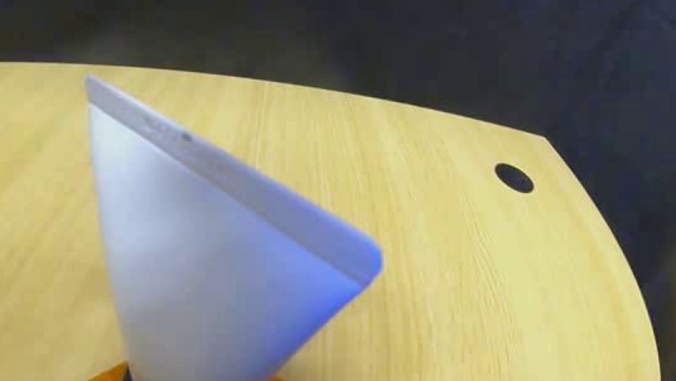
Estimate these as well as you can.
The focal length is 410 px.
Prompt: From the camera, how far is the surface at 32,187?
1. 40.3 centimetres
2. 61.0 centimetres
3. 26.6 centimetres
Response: 3.

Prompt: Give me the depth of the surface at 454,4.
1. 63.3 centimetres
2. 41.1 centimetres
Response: 2.

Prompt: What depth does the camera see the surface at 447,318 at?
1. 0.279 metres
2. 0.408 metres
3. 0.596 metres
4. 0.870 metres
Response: 1.

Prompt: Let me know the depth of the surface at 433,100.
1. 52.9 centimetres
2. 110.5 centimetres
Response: 1.

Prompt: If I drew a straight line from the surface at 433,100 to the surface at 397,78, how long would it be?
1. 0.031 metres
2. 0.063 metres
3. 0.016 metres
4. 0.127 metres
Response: 2.

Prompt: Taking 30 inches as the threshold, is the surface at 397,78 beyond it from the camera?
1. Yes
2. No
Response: 2.

